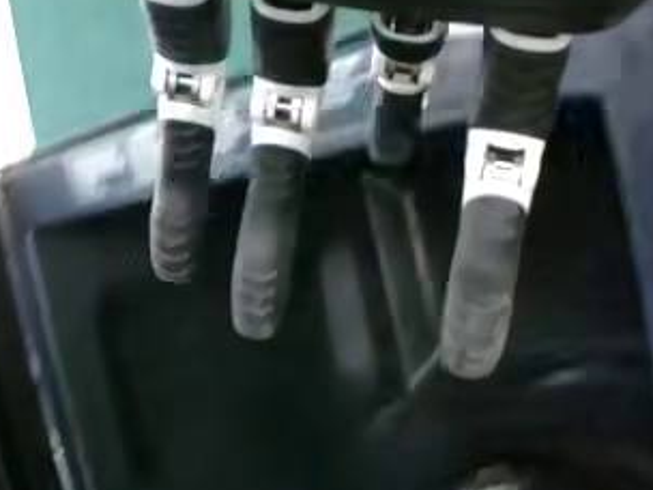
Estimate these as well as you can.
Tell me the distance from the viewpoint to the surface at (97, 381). 38.0 cm
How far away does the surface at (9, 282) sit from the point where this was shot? 37.7 cm
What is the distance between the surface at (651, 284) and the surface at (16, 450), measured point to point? 31.1 cm
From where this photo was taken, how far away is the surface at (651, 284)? 18.3 cm
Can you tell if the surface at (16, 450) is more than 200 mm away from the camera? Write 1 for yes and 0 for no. 1
